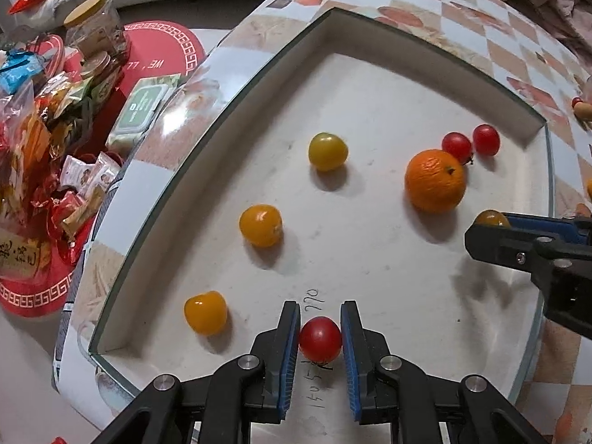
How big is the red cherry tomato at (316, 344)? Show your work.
Real size ≈ 2.0 cm
Endpoints: (304, 357), (337, 324)
Apparent size = sqrt((337 - 304)^2 + (357 - 324)^2) = 47 px
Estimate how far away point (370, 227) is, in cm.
15.4
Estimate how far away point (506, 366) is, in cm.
12.4
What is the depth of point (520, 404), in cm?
13.8
